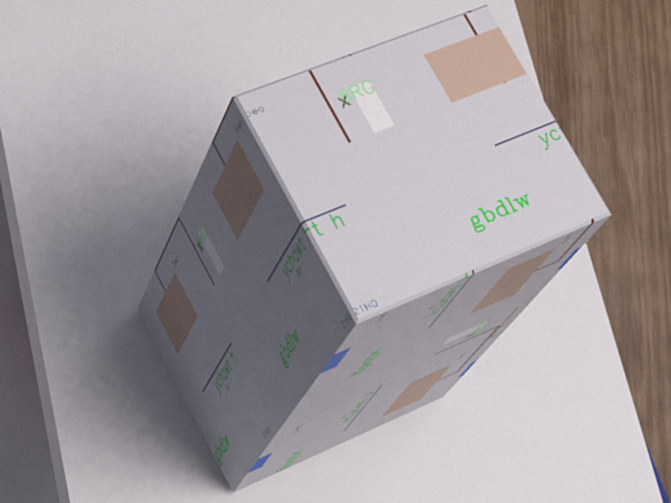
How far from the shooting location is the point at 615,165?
2337 millimetres

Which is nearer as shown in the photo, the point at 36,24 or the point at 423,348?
the point at 423,348

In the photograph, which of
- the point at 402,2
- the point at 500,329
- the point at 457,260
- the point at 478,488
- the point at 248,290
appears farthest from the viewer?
the point at 402,2

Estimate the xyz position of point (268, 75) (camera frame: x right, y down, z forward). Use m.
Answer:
(-0.022, -0.057, 0.629)

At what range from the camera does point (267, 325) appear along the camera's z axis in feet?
1.632

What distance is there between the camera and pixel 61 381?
0.570 metres

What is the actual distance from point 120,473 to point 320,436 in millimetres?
60

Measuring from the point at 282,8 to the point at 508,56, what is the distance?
0.547 feet

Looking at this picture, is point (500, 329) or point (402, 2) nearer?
point (500, 329)

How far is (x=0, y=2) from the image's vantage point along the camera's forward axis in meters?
0.615

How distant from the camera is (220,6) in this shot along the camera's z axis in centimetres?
63.5

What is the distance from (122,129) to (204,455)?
108mm

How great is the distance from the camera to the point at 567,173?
1.573 feet

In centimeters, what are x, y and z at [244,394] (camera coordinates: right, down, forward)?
(-2.5, 3.9, 53.1)

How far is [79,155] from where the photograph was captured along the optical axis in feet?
1.970

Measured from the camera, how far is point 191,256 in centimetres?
52.8

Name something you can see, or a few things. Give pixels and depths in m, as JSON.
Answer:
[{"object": "box", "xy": [362, 241], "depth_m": 0.457}]

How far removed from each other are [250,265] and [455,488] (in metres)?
0.131
